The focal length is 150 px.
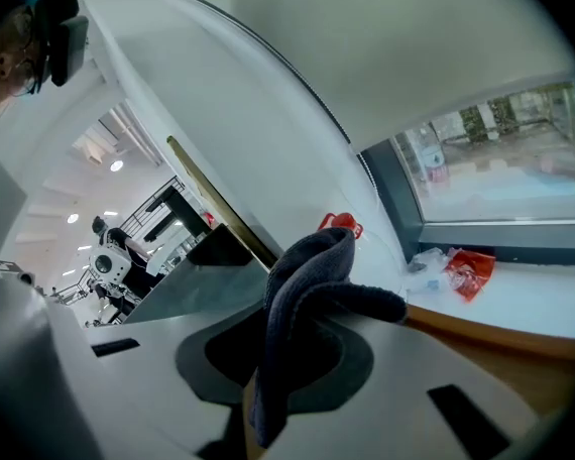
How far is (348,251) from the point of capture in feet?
0.315

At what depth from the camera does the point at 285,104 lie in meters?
0.211

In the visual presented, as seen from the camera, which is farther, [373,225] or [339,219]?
[373,225]

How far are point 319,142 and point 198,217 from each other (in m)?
0.336

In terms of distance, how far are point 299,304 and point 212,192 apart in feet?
0.821

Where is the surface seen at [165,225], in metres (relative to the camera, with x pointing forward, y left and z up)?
(0.327, 0.313, 0.010)

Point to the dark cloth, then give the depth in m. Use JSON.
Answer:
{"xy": [308, 274], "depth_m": 0.082}

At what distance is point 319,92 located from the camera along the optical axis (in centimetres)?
19.8

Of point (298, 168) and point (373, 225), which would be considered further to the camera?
point (373, 225)

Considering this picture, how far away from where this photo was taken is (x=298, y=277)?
0.267 ft

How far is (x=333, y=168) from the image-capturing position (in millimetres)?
251

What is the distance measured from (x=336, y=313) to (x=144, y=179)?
8316 mm

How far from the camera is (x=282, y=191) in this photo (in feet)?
0.703

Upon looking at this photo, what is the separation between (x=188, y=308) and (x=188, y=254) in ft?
0.228

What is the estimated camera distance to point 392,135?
0.569 feet

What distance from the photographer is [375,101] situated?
0.154 metres

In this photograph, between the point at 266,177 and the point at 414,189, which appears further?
the point at 414,189

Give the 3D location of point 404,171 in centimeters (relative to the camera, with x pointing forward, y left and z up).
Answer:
(31.4, -29.5, 14.4)
